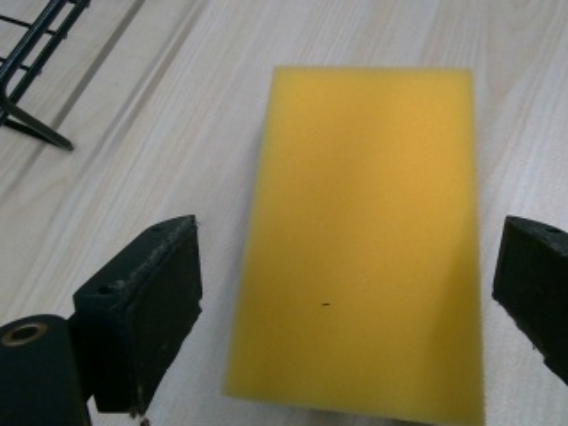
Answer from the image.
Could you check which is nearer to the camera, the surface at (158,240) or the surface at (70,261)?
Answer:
the surface at (158,240)
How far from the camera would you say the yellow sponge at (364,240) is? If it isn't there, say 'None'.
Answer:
about 113 millimeters
